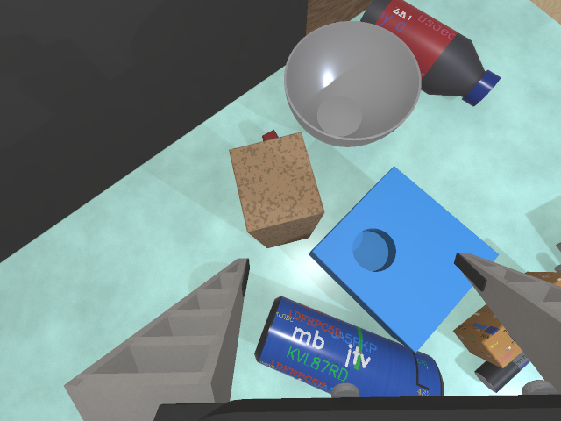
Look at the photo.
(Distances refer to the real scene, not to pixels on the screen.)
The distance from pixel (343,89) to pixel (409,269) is 8 inches.
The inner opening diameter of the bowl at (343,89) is 4 inches.
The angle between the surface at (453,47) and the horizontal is 12 deg.
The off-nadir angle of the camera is 12 deg.
